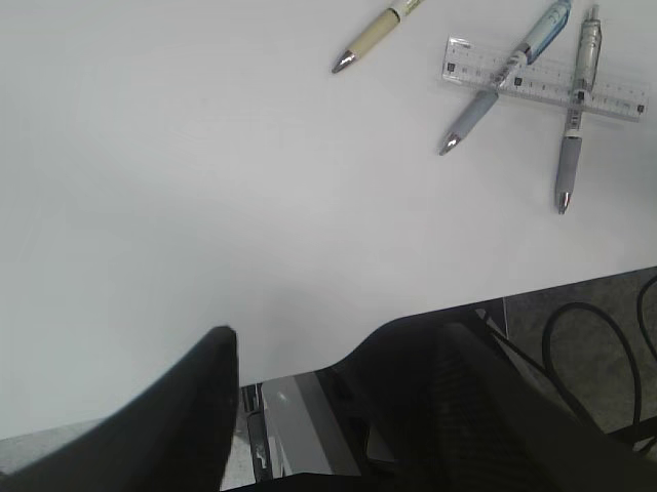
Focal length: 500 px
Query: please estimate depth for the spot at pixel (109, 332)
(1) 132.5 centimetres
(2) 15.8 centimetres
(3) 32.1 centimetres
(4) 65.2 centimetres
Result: 3
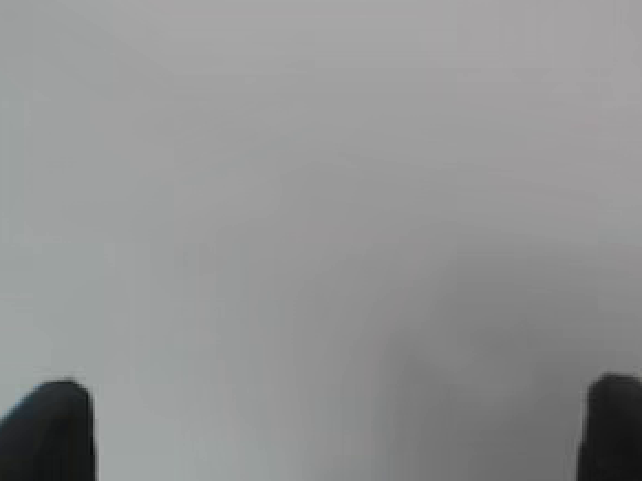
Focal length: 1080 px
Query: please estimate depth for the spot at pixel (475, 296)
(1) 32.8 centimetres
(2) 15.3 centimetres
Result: 1
